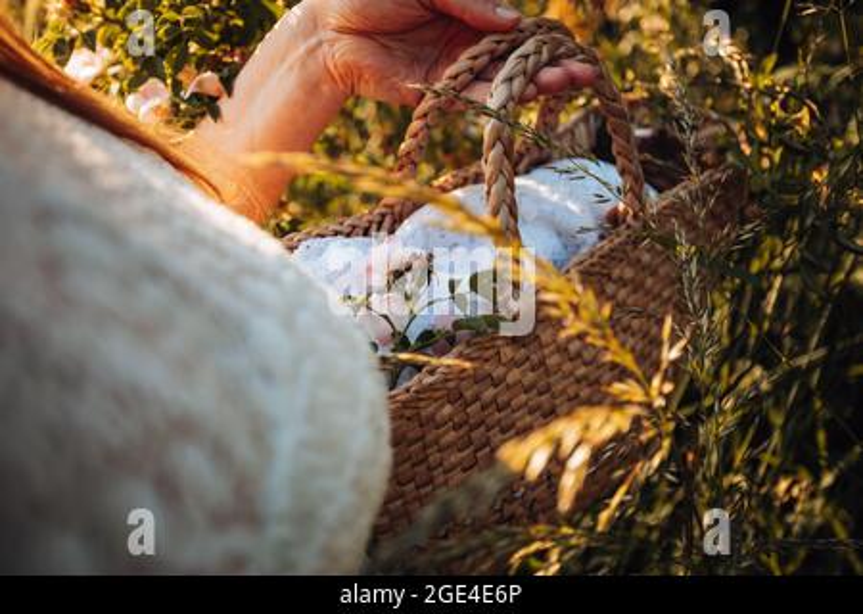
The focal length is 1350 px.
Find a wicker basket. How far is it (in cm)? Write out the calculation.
Position in the image: (543, 357)
Edge pixels: (486, 519), (597, 58)
Span in the image = √((597 - 486)² + (519 - 58)²) = 474 px
Physical span ≈ 33.6 cm
Distance = focal length · physical span / span in the image = 1350 · 33.6 / 474 = 95.7 cm
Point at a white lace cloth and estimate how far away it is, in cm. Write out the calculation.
Position in the image: (459, 256)
Edge pixels: (332, 298), (651, 190)
Span in the image = √((651 - 332)² + (298 - 190)²) = 337 px
Physical span ≈ 25.9 cm
Distance = focal length · physical span / span in the image = 1350 · 25.9 / 337 = 103.8 cm
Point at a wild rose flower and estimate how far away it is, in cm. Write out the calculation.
Position in the image: (392, 263)
Edge pixels: (367, 273), (424, 252)
Span in the image = √((424 - 367)² + (273 - 252)²) = 61 px
Physical span ≈ 4.6 cm
Distance = focal length · physical span / span in the image = 1350 · 4.6 / 61 = 101.8 cm
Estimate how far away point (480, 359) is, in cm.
92.1
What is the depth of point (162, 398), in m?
0.633
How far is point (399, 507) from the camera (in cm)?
88.3
